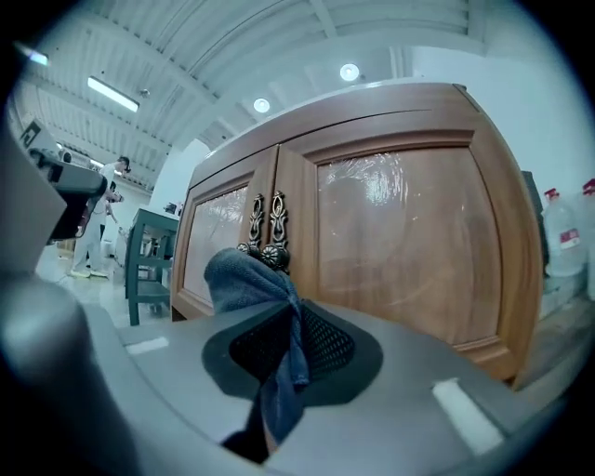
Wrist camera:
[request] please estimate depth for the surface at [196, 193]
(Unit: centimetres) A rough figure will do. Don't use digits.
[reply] Twenty-seven centimetres.
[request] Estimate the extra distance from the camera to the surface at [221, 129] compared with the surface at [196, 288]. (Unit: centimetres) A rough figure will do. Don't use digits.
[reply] Four hundred ninety-three centimetres.
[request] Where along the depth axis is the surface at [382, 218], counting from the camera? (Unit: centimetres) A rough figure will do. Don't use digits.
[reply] Eleven centimetres.
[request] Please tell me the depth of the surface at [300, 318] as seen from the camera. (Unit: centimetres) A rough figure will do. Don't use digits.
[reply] Nine centimetres.
